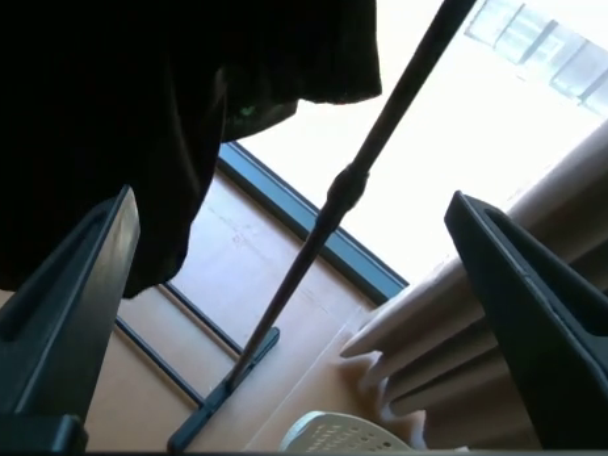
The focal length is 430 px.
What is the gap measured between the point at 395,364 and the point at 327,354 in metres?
0.214

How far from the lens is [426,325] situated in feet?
3.183

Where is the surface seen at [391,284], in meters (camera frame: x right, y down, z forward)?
(0.278, 0.179, 1.373)

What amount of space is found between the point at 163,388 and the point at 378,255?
0.775 m

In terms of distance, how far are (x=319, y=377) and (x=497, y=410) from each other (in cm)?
43.8

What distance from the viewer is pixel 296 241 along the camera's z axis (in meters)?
1.398

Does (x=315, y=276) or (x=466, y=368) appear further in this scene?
(x=315, y=276)

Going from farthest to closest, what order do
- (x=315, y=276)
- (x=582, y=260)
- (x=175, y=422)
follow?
(x=315, y=276)
(x=175, y=422)
(x=582, y=260)

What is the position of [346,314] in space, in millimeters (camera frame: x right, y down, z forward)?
(127, 264, 1307)

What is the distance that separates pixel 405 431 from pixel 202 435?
55.1 cm

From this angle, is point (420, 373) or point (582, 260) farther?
point (420, 373)

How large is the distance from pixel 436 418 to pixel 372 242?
0.556 metres

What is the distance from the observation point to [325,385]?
1.167m

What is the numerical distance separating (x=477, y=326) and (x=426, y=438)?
1.439 feet

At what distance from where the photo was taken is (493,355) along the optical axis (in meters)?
0.875

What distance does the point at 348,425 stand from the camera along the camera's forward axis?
845 mm

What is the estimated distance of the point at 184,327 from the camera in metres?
1.120

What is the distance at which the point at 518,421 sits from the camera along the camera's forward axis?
2.962ft

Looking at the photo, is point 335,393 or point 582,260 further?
point 335,393

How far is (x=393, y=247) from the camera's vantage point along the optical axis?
1409 mm

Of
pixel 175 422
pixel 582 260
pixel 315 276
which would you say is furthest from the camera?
pixel 315 276

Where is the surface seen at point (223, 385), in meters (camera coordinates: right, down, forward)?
(-0.201, 0.397, 1.047)

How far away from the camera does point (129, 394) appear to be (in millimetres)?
983
